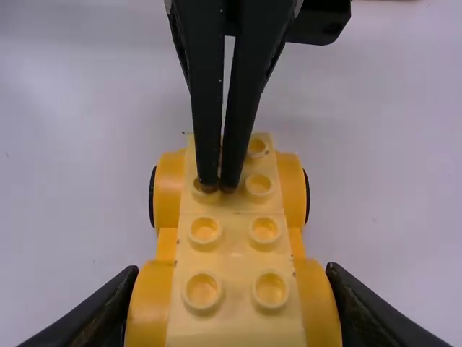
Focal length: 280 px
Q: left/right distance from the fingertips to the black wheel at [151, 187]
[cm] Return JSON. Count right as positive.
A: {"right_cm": -3.1}
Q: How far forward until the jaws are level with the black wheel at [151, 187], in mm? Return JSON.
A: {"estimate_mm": 24}
